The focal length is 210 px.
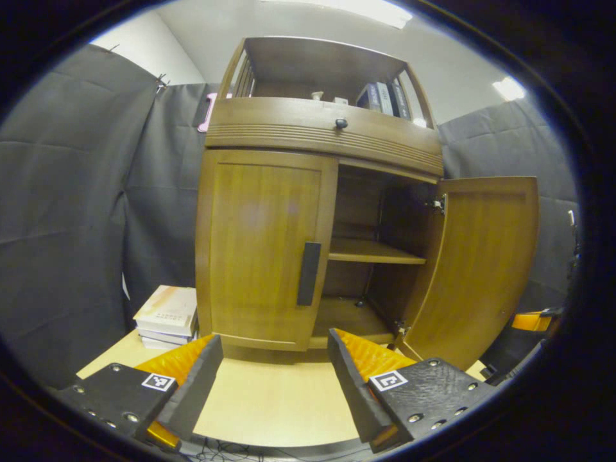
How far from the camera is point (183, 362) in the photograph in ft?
0.278

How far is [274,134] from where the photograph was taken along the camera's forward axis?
387 millimetres

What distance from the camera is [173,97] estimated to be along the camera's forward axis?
2.502 feet

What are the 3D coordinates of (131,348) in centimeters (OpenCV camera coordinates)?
(-51.5, 41.7, 34.4)

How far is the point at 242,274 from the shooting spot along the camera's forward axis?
0.423m

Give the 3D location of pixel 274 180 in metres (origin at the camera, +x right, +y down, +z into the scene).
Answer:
(-0.067, -0.118, 0.404)

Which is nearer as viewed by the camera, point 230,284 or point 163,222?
point 230,284

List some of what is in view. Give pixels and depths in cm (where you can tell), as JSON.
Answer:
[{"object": "dark vertical handle", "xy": [308, 274], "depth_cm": 40.1}, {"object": "wooden shoe cabinet", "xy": [322, 126], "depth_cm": 39.8}, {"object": "light wooden table", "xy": [260, 398]}, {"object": "inner shelf", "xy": [373, 251]}]

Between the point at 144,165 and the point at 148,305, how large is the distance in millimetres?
788

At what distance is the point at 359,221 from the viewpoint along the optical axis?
0.800 meters

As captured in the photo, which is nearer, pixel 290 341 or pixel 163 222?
pixel 290 341

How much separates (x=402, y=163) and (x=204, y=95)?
113.9cm

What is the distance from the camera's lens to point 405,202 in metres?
0.631

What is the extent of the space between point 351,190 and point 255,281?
1.802 ft

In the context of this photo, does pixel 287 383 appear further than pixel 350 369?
Yes

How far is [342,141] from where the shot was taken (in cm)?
40.7

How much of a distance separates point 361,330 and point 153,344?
2.187 ft

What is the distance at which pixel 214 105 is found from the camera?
36.2 centimetres
